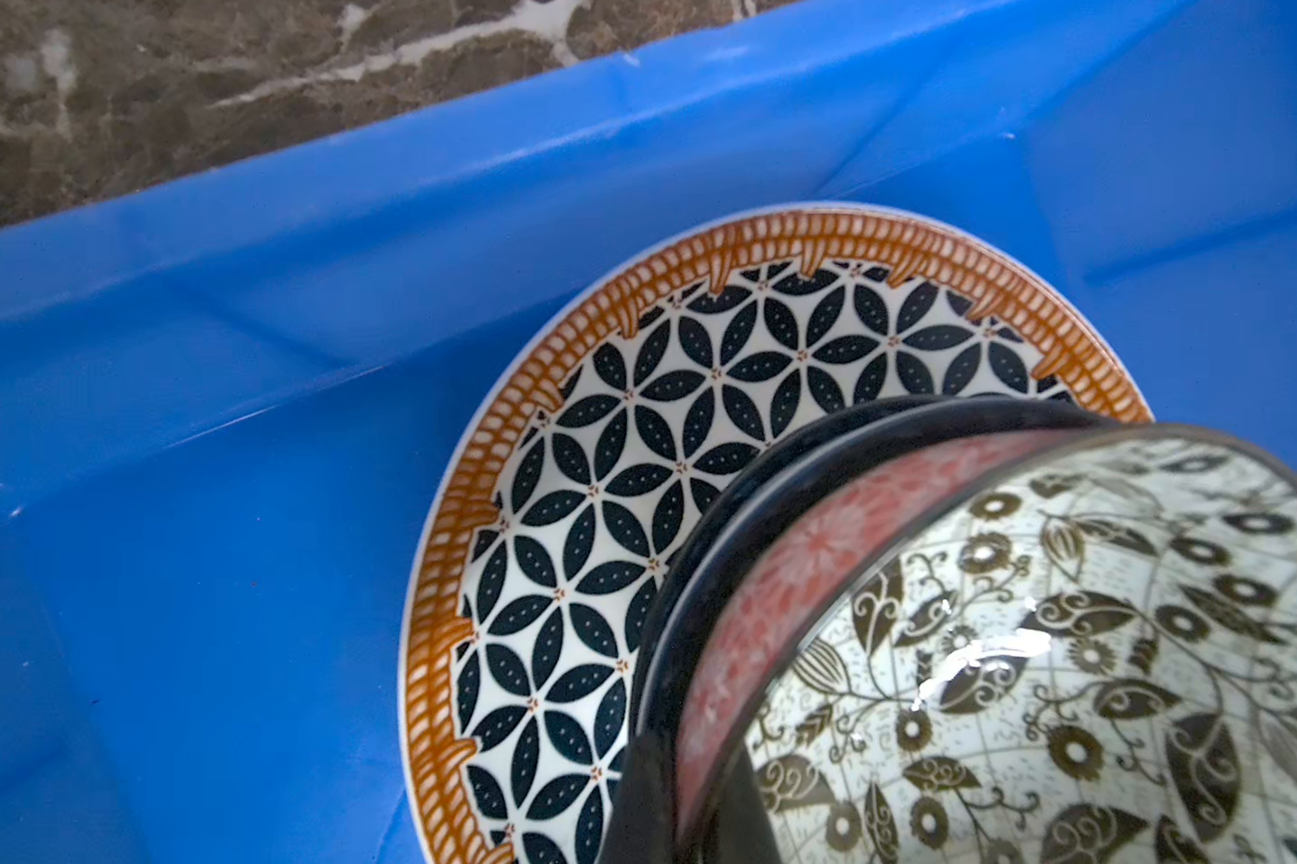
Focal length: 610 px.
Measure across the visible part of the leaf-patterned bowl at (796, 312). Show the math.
Real size ~ 17.4 cm
Opposite edges: (406, 775), (986, 245)
Apparent size = sqrt((986 - 406)**2 + (775 - 245)**2) = 786 px
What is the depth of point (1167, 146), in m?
0.18
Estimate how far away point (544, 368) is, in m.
0.13
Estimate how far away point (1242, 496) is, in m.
0.09
